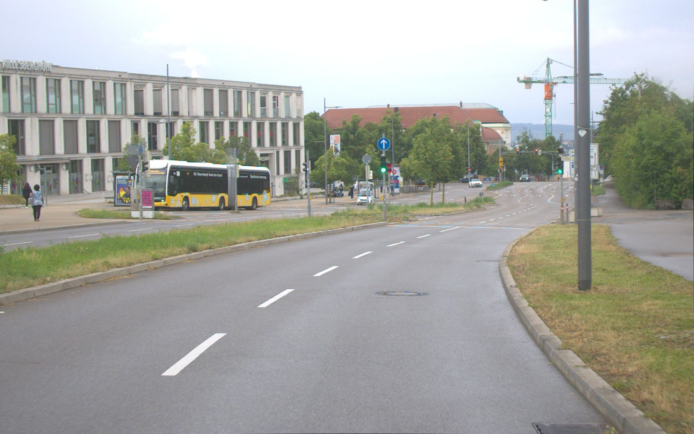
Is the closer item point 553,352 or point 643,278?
point 553,352

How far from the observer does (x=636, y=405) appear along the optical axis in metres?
8.53

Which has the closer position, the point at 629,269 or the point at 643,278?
the point at 643,278

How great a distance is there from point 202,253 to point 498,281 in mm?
7810

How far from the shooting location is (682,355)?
10.9 metres

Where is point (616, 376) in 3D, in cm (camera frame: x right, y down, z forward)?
(217, 130, 988)

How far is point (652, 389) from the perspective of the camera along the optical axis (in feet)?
29.7

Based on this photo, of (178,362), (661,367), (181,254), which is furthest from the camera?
(181,254)

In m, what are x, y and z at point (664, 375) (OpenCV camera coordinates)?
(2.49, 1.27, 9.68)

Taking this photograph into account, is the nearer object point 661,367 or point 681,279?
point 661,367

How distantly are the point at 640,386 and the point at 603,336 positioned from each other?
343 cm

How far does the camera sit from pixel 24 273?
19.1 metres

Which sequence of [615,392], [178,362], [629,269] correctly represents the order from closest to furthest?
[615,392] → [178,362] → [629,269]

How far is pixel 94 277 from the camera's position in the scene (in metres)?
19.9

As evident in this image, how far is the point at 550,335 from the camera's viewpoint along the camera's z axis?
41.8 ft

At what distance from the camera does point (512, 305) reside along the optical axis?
1732cm

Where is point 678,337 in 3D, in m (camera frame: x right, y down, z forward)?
(3.17, 1.18, 11.77)

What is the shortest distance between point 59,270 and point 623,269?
388 inches

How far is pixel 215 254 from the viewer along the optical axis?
27.8 metres

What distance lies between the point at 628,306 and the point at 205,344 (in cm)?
559

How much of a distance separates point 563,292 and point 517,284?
2.42m

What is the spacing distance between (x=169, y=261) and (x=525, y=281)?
292 inches

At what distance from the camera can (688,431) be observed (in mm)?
7567
